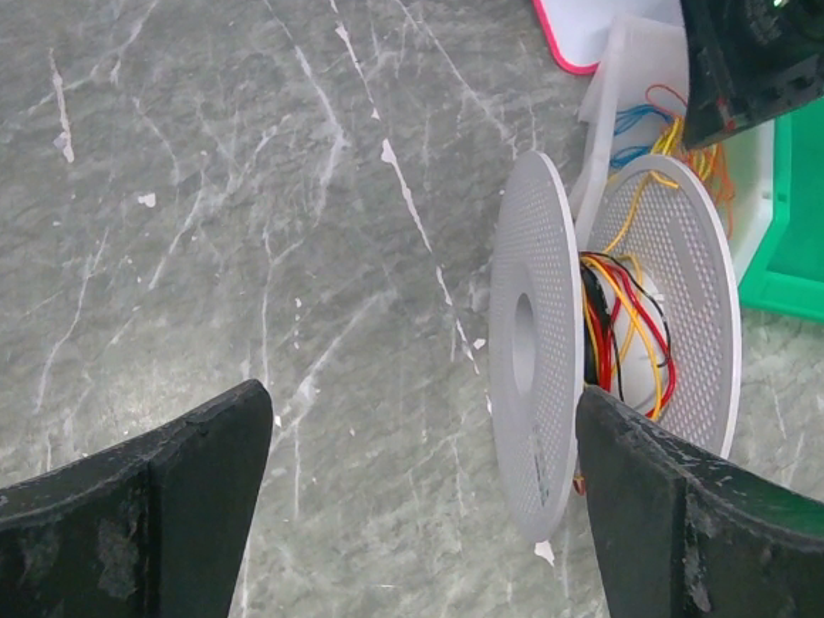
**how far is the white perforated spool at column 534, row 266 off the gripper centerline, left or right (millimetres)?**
right: 45

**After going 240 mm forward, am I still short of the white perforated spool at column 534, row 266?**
No

